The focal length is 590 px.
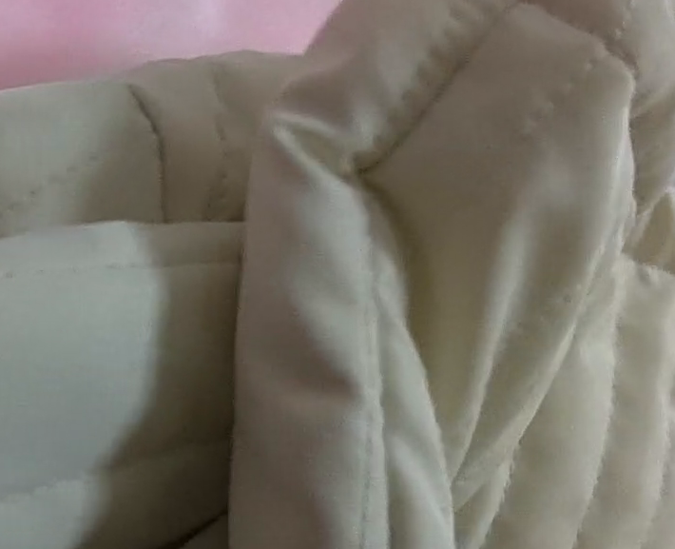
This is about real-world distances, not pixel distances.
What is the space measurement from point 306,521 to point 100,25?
0.126 meters

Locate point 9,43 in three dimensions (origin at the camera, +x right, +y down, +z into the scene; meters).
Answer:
(-0.068, -0.056, 0.111)

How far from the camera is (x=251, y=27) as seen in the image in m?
0.178

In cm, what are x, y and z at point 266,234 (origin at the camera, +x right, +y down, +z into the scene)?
(-0.9, -0.5, 7.5)

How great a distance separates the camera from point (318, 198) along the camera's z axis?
0.246 ft

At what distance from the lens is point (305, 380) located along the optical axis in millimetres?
69

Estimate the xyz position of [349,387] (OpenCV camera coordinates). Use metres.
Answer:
(0.002, 0.013, 0.069)

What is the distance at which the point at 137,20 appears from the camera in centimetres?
14.0

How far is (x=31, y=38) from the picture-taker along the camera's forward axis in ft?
0.378

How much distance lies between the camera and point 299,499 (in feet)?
0.212

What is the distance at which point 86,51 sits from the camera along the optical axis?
0.127 m

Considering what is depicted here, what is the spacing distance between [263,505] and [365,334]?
2.4cm

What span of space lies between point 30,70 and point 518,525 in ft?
0.527

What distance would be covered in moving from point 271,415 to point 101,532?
0.092ft

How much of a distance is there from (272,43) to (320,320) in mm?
143

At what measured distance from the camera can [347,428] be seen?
6.7 cm

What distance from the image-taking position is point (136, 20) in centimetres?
14.0
